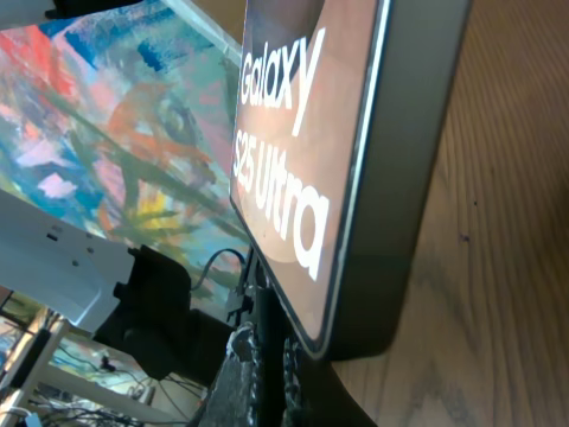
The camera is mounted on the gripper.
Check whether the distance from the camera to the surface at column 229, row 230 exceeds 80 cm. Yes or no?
yes

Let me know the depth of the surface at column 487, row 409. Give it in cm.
~22.7 cm

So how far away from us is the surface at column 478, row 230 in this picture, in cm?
~29.9 cm

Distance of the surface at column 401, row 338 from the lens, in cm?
~29.8 cm

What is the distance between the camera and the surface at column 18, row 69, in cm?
~85.9 cm

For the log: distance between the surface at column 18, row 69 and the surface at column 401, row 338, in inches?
~39.6 in

